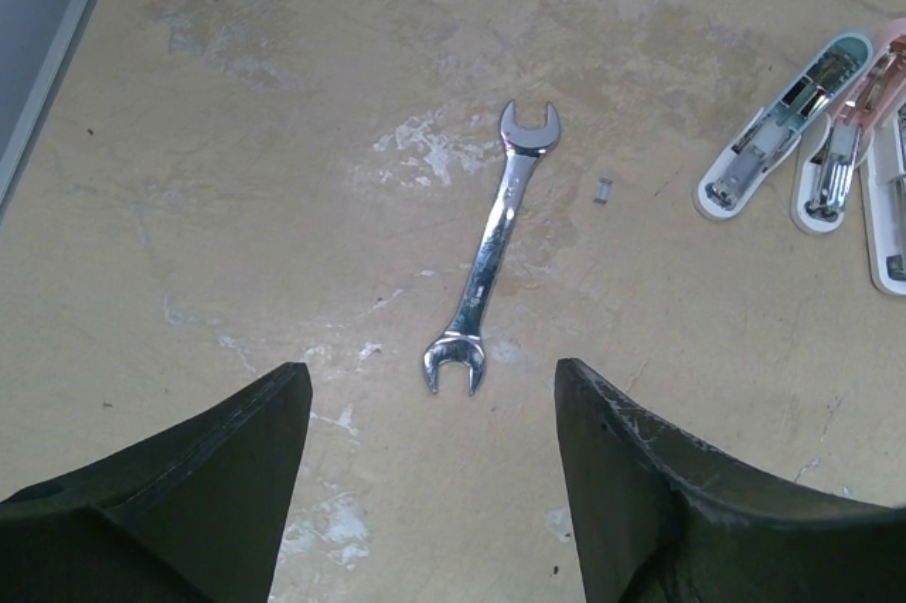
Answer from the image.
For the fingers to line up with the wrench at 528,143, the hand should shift four centimetres right.
